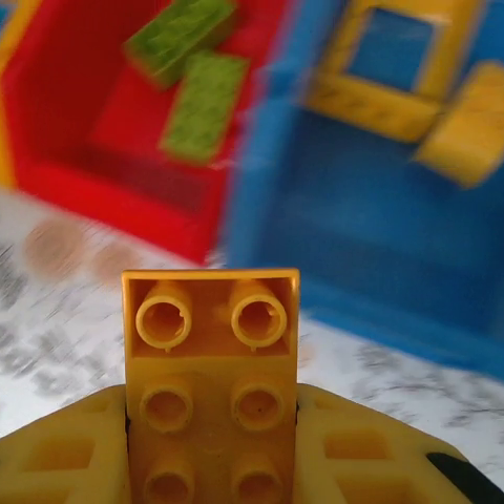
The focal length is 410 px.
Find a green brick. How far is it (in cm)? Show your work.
Location: (208, 93)
Edges: (185, 161), (221, 54)
Size in pixels = sqrt((221 - 185)**2 + (161 - 54)**2) = 113 px
Real size ~ 6.8 cm
Depth = focal length * real size / size in pixels = 410 * 6.8 / 113 = 24.7 cm
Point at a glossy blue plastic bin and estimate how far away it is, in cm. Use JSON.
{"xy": [416, 263], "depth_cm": 22.5}
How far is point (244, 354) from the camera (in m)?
0.071
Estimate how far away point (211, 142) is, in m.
0.233
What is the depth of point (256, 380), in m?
0.069
